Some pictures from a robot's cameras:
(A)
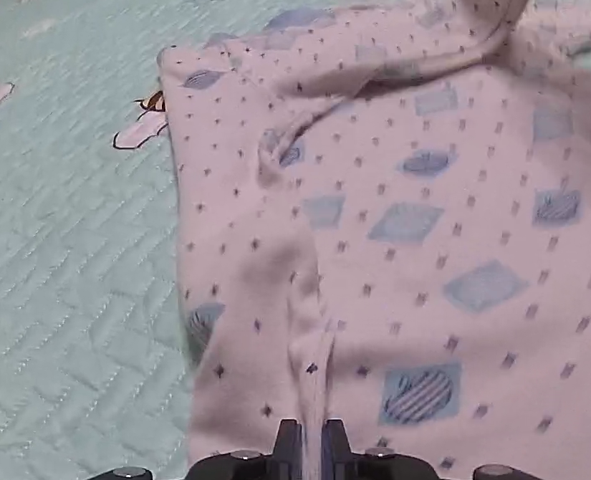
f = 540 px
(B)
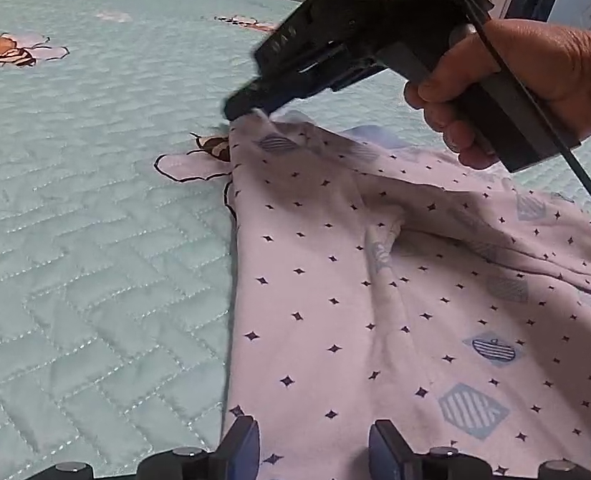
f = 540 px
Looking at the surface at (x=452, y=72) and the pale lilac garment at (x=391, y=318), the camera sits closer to the pale lilac garment at (x=391, y=318).
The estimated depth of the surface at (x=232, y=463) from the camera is 10cm.
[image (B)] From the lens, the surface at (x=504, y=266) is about 30cm away.
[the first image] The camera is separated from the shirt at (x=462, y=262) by 21cm.
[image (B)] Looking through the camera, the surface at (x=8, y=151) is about 26cm away.
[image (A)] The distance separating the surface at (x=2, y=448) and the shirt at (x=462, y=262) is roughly 21cm.
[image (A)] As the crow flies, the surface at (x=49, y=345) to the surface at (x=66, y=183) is 14cm.
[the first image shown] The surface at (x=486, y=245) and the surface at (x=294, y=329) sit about 9cm from each other.
